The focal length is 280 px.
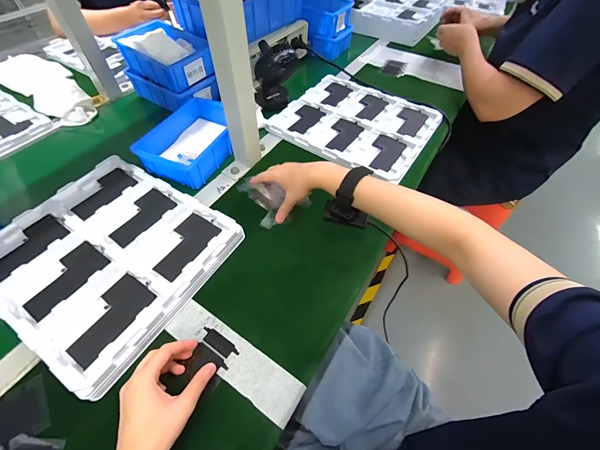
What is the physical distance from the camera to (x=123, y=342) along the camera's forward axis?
0.34m

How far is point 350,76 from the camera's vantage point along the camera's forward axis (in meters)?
0.75

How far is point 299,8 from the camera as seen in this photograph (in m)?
0.76

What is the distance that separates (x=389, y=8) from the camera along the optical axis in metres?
0.93

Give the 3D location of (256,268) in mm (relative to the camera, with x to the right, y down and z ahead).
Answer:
(-67, 67, 427)

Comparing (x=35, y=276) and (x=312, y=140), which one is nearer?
(x=35, y=276)

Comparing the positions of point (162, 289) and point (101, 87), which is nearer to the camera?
point (162, 289)

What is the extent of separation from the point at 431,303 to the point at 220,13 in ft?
3.25

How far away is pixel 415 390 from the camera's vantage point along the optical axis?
460 mm

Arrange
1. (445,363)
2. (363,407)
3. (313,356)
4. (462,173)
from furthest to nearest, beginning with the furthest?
(445,363)
(462,173)
(363,407)
(313,356)

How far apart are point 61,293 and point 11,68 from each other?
734 millimetres

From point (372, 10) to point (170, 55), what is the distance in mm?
705

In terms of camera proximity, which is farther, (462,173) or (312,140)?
(462,173)

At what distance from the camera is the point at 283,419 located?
319mm

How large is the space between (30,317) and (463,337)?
43.29 inches

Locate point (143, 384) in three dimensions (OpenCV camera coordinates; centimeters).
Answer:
(-16.1, 16.4, 28.5)

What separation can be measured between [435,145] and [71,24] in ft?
2.63

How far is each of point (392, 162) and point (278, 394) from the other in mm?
453

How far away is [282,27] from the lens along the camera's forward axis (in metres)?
0.74

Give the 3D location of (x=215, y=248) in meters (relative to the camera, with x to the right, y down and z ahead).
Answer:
(-0.125, 0.035, 0.413)

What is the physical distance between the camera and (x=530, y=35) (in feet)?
1.83

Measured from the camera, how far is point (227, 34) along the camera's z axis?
0.37 meters

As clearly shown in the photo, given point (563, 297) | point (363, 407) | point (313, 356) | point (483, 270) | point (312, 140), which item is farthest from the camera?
point (312, 140)
